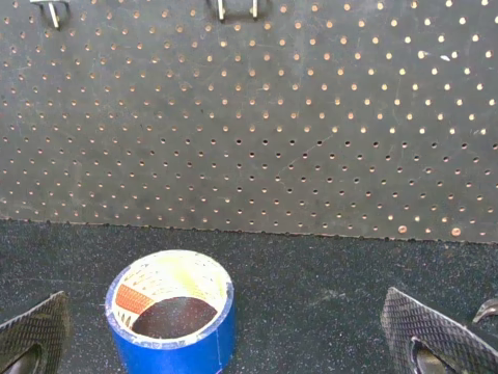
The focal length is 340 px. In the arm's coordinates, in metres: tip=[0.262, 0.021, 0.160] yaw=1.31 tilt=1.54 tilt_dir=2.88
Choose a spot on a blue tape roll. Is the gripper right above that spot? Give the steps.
Blue tape roll: pixel (197, 353)
Spot straight below the gripper: below the picture
Offset right in the picture ~ -0.024 m
Offset up in the picture ~ 0.062 m
Picture right, in the arm's axes = (cos(yaw), sin(yaw)) = (cos(1.31), sin(1.31)) = (0.258, 0.966)
Picture up, in the arm's axes = (-sin(yaw), cos(yaw)) = (-0.966, 0.258)
Move = offset right * picture right + offset up * picture up = -0.024 * (0.258, 0.966) + 0.062 * (-0.966, 0.258) = (-0.066, -0.007) m
New position = tip + move = (0.262, 0.021) + (-0.066, -0.007) = (0.196, 0.014) m
Length of the move = sqrt((-0.066)**2 + (-0.007)**2) = 0.066 m
Lined up (within 0.02 m)? 0.066 >= 0.02, so no
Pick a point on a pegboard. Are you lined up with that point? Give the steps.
Pegboard: pixel (333, 117)
Spot straight below the gripper: below the picture
Offset right in the picture ~ 0.092 m
Offset up in the picture ~ 0.229 m
Picture right, in the arm's axes = (cos(yaw), sin(yaw)) = (cos(1.31), sin(1.31)) = (0.258, 0.966)
Picture up, in the arm's axes = (-sin(yaw), cos(yaw)) = (-0.966, 0.258)
Move = offset right * picture right + offset up * picture up = 0.092 * (0.258, 0.966) + 0.229 * (-0.966, 0.258) = (-0.197, 0.148) m
New position = tip + move = (0.262, 0.021) + (-0.197, 0.148) = (0.065, 0.169) m
Length of the move = sqrt((-0.197)**2 + 0.148**2) = 0.246 m
Lined up (within 0.02 m)? 0.246 >= 0.02, so no
